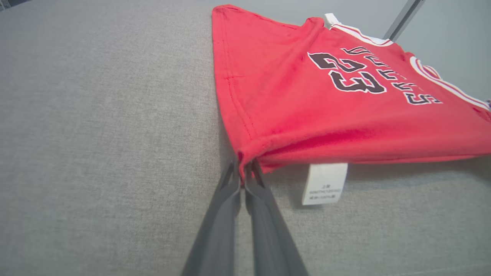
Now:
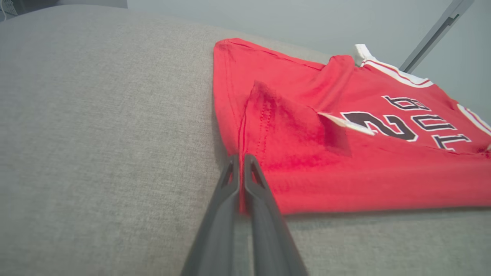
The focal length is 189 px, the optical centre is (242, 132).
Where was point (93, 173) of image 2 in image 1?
[133, 85]
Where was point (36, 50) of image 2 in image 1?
[67, 17]
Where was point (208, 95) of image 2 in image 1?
[207, 45]
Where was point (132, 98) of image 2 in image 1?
[151, 46]
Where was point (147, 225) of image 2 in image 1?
[174, 111]
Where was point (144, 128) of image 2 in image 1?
[163, 62]
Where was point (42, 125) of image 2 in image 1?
[90, 60]
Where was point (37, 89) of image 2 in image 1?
[78, 40]
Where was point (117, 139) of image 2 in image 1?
[146, 68]
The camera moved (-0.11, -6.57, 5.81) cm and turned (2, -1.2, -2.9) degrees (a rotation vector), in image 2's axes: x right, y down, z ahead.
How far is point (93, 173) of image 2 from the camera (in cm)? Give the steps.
In image 1: (133, 85)
Lens distortion: small
With the camera's turn undone = (133, 85) rotated by (-2, 1.2, 2.9) degrees = (141, 87)
Parallax in y = 87 − 173 = -86 px
Pixels from centre = 87 − 132 = -45 px
Depth = (focal length × move down − pixels from centre × move ahead) ÷ parallax = (189 × (-6.57) − (-45) × 5.81) ÷ (-86) = (-1241.73 − (-261.45)) ÷ (-86) = -980.28 ÷ (-86) = 11.4 cm
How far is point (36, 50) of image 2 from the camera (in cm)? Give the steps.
In image 1: (67, 17)
Lens distortion: too large to triangulate
Depth by eye ≈ 17.8 cm
